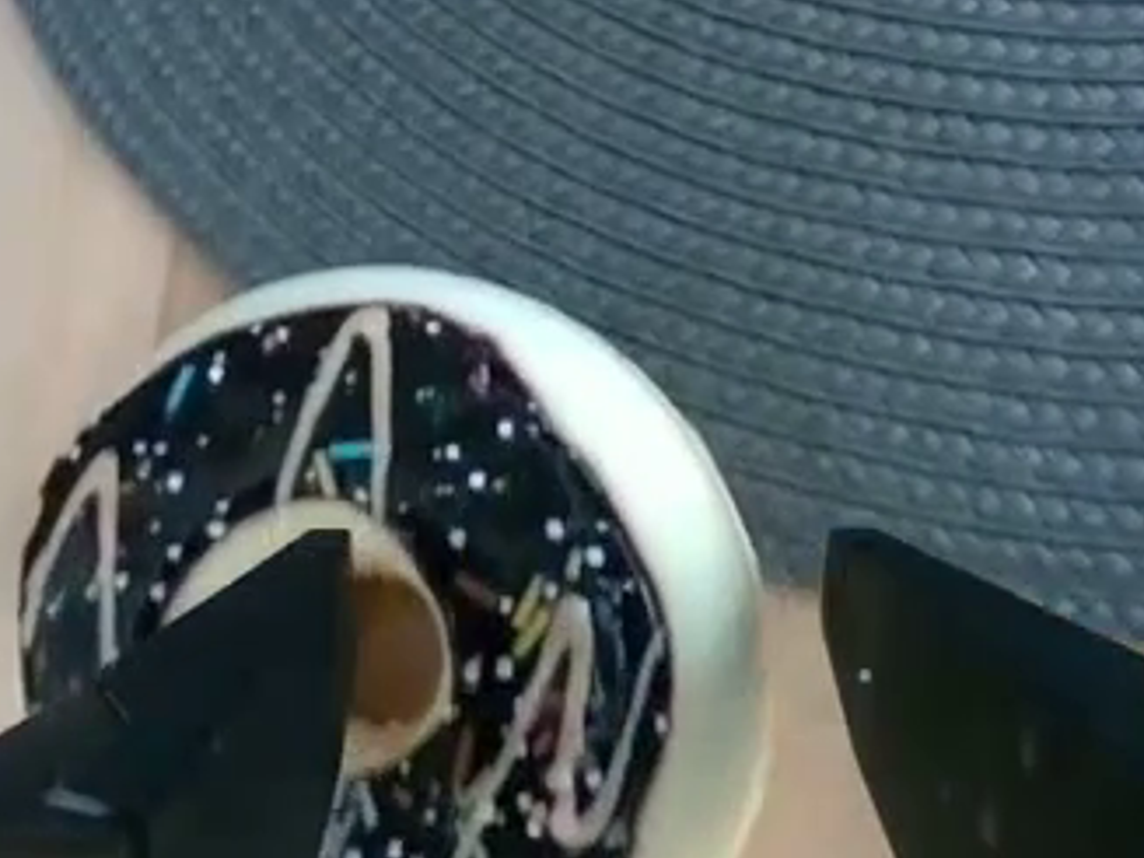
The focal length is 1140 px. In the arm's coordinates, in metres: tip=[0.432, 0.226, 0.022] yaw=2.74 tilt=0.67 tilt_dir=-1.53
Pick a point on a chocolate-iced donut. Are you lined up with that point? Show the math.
Chocolate-iced donut: at (477, 614)
Where the gripper would land if it went straight down: (617, 595)
Gap right in the picture ≈ -0.011 m
Gap up in the picture ≈ -0.002 m
Picture right, in the arm's axes = (cos(yaw), sin(yaw)) = (cos(2.74), sin(2.74)) = (-0.920, 0.391)
Picture up, in the arm's axes = (-sin(yaw), cos(yaw)) = (-0.391, -0.920)
Move = gap right × picture right + gap up × picture up = -0.011 × (-0.920, 0.391) + (-0.002) × (-0.391, -0.920) = (0.011, -0.002) m
Target = tip + move = (0.432, 0.226) + (0.011, -0.002) = (0.443, 0.224) m
Length of the move = √(0.011² + (-0.002)²) = 0.011 m
Lined up (within 0.02 m)? 0.011 < 0.02, so yes
